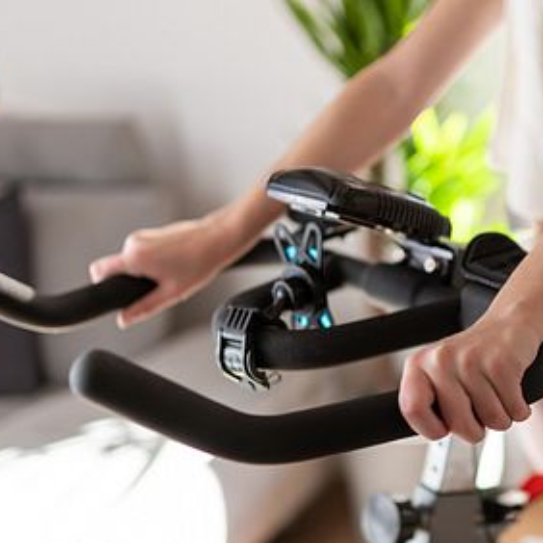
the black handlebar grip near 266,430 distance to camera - 1.021 m
